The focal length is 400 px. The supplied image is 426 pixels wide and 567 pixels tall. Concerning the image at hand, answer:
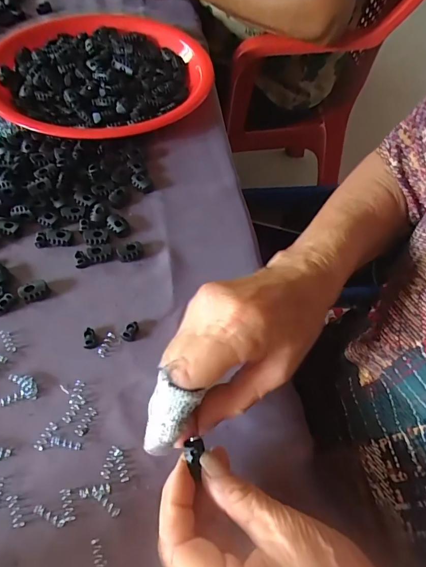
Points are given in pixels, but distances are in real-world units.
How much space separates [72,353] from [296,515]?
7.27 inches

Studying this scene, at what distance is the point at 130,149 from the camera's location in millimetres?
403

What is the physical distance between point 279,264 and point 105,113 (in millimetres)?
272

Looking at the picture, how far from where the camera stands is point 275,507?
0.197 m

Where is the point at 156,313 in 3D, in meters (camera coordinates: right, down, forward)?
(-0.045, 0.024, 0.315)

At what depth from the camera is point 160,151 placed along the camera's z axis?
1.377 ft

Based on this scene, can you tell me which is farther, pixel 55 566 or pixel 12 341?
pixel 12 341

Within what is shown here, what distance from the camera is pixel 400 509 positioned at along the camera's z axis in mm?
263

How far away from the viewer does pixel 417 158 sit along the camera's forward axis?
0.957ft

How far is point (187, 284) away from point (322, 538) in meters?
0.201

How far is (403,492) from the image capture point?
26.3 centimetres

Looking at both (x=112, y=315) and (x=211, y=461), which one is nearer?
(x=211, y=461)

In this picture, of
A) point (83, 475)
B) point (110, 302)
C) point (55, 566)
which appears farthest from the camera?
point (110, 302)

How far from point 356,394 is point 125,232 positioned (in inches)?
9.23

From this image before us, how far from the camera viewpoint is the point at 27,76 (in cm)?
44.6

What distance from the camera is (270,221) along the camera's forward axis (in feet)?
2.387

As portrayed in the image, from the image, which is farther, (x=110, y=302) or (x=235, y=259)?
(x=235, y=259)

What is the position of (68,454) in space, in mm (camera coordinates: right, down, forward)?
(-93, 110, 250)

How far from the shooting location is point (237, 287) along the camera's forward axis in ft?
0.688

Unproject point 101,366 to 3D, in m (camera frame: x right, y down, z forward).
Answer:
(-0.082, 0.061, 0.287)

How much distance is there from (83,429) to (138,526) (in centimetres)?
7.0

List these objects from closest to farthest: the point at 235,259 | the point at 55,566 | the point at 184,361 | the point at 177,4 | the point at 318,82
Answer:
the point at 184,361 → the point at 55,566 → the point at 235,259 → the point at 177,4 → the point at 318,82

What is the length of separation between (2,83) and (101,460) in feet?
1.374
